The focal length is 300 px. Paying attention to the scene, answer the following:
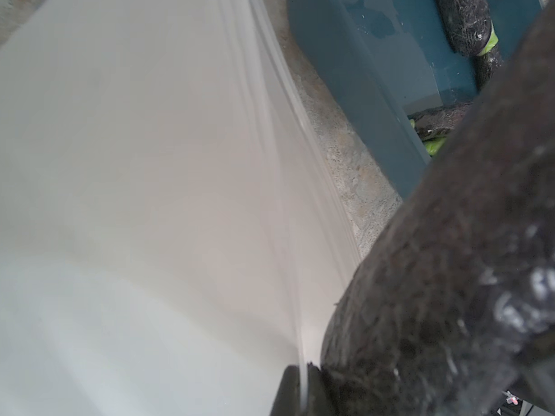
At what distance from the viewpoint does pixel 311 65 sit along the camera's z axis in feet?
0.79

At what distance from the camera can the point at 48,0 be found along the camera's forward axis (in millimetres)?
170

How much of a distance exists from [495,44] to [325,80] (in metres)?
0.23

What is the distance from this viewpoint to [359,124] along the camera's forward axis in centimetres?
25.0

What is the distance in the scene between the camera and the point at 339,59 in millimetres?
200

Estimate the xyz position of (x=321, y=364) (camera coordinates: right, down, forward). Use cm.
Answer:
(1.3, 4.2, 8.7)

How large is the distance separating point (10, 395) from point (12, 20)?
0.18 m

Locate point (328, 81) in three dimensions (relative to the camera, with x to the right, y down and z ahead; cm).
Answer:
(4.1, -9.3, 23.5)

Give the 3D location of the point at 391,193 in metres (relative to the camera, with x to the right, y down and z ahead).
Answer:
(0.112, -0.013, 0.287)

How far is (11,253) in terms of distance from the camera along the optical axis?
0.16 meters

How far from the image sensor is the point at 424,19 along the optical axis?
301mm

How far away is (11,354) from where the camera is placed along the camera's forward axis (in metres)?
0.17

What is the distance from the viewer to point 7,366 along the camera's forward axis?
6.47 inches

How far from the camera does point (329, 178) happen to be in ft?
0.83

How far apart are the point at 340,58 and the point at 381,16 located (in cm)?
11.9

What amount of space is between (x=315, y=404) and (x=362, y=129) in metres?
0.22
